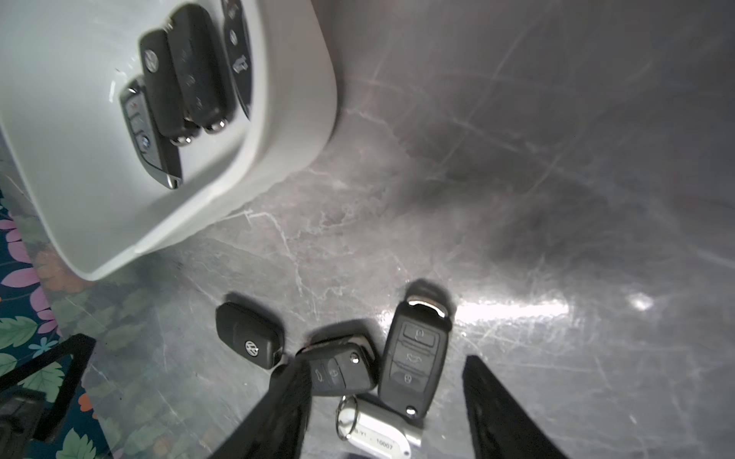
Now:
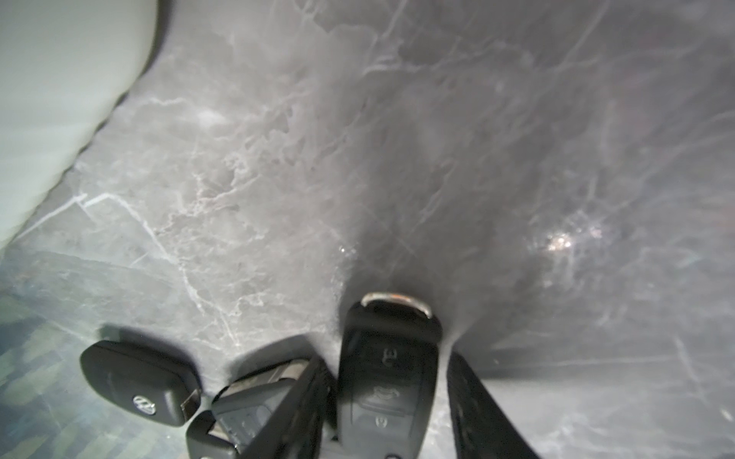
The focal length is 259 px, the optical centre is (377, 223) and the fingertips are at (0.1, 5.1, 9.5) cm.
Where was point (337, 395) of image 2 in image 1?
[381, 360]
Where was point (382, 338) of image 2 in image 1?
[416, 324]
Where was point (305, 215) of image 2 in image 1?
[380, 245]
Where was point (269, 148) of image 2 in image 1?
[368, 206]
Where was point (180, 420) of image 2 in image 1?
[270, 365]
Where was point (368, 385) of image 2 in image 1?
[403, 352]
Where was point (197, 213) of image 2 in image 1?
[316, 233]
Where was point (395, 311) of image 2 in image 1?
[425, 310]
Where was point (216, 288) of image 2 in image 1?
[315, 279]
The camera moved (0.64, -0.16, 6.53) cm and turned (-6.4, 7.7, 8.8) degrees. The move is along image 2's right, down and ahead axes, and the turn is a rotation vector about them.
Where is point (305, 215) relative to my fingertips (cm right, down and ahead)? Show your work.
In image 1: (380, 245)
Lens distortion: small
Corrected for the turn = (380, 245) rotated by (6.4, -7.7, -8.8) degrees = (346, 218)
Shift in x = 346 − 305 = 41 px
Pixels from centre = 346 − 377 = -31 px
Depth = (focal length × move right − pixels from centre × move ahead) ÷ shift = (259 × 0.64 − (-31) × 6.53) ÷ 41 = (165.76 − (-202.43)) ÷ 41 = 368.19 ÷ 41 = 9.0 cm
Right of the camera = (x − centre x) × depth ÷ focal length = (305 − 377) × 9.0 ÷ 259 = -2.5 cm
Down from the camera = (y − centre y) × depth ÷ focal length = (215 − 223) × 9.0 ÷ 259 = -0.3 cm
Offset = (right, down, depth) − fingertips = (-2.5, -0.3, 9.0) − (0.1, 5.1, 9.5) = (-2.6, -5.4, -0.5) cm
Between the fingers? no
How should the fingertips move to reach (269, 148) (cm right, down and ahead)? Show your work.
In image 1: (368, 206)
Lens distortion: small
Corrected for the turn = (368, 206) rotated by (6.4, -7.7, -8.8) degrees = (328, 181)
Shift in x = 328 − 269 = 59 px
Pixels from centre = 328 − 377 = -49 px
Depth = (focal length × move right − pixels from centre × move ahead) ÷ shift = (259 × 0.64 − (-49) × 6.53) ÷ 59 = (165.76 − (-319.97)) ÷ 59 = 485.73 ÷ 59 = 8.2 cm
Right of the camera ≈ -3.5 cm
Down from the camera ≈ -2.2 cm
Offset = (right, down, depth) − fingertips = (-3.5, -2.2, 8.2) − (0.1, 5.1, 9.5) = (-3.6, -7.3, -1.3) cm
Between the fingers? no
